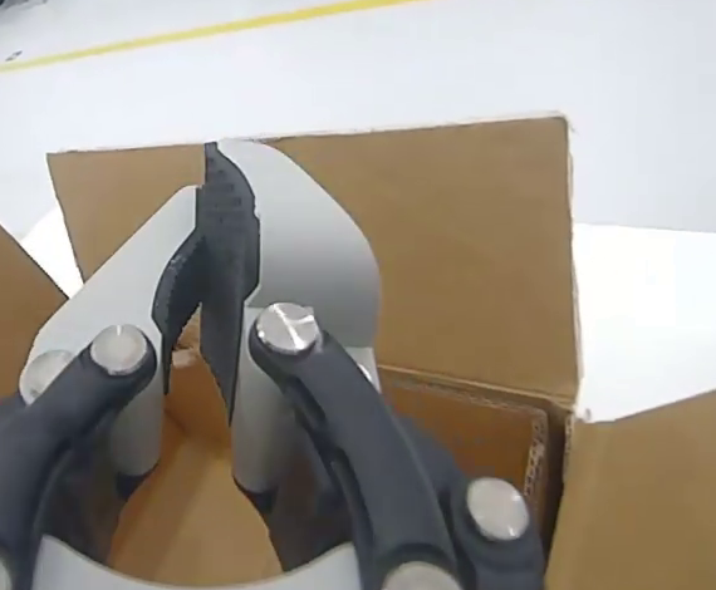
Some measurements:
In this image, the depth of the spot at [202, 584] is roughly 44 cm.
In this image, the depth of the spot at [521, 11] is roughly 192 cm.
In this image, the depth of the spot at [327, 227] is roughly 10 cm.
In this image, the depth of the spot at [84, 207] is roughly 35 cm.
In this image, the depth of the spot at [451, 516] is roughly 8 cm.
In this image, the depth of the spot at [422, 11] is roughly 211 cm.
